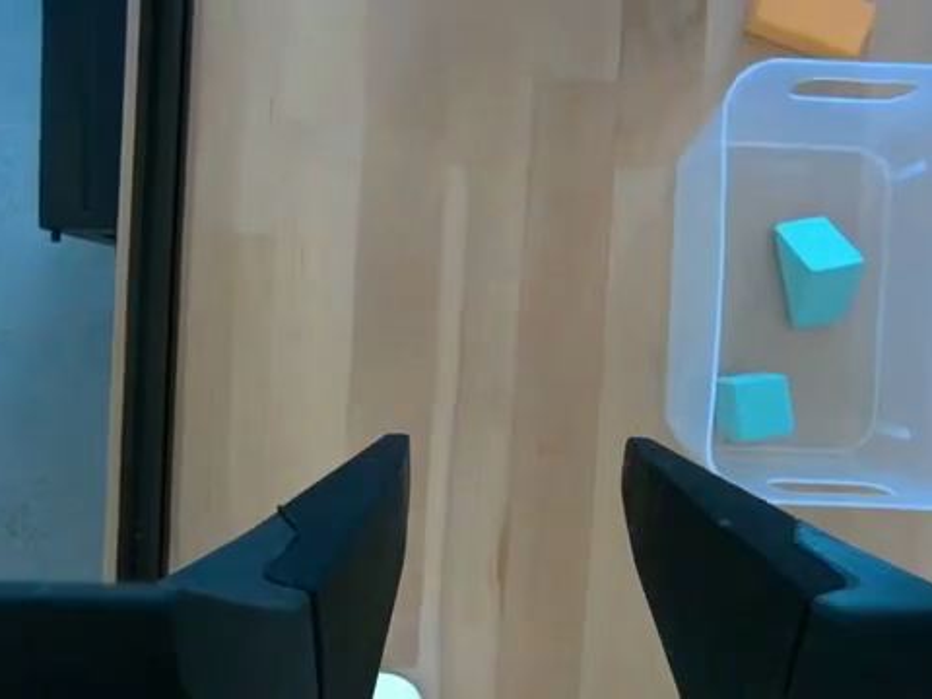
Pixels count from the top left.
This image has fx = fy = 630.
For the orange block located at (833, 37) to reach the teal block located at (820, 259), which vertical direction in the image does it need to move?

down

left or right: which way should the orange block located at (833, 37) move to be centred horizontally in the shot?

left

